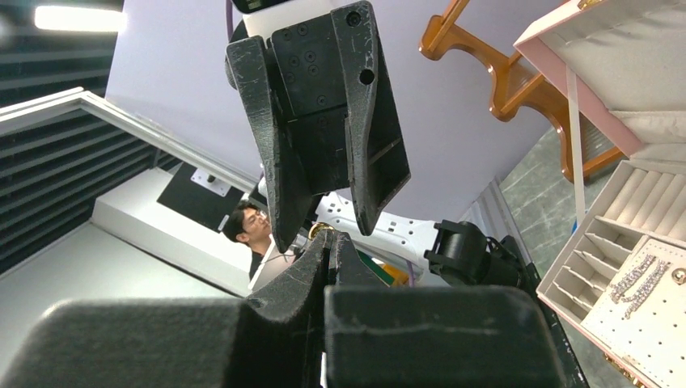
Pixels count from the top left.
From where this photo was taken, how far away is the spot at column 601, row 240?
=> 0.343 metres
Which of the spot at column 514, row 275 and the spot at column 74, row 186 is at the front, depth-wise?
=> the spot at column 514, row 275
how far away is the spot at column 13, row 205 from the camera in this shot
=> 2.871 metres
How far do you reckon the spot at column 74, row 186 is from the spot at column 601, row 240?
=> 4.203 metres
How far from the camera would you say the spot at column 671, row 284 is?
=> 0.264 metres
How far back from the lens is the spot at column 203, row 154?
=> 0.837 metres
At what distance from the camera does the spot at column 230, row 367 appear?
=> 0.031 metres
